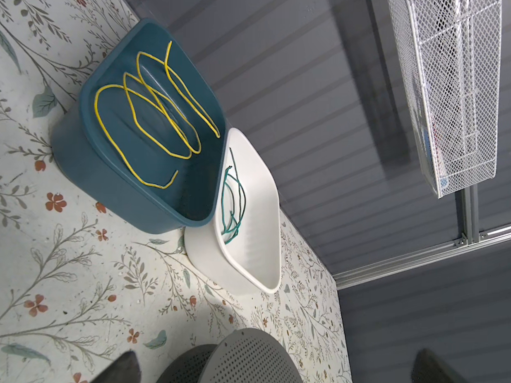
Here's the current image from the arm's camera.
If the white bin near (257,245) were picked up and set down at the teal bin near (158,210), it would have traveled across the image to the left.
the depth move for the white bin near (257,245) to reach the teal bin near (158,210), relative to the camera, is closer
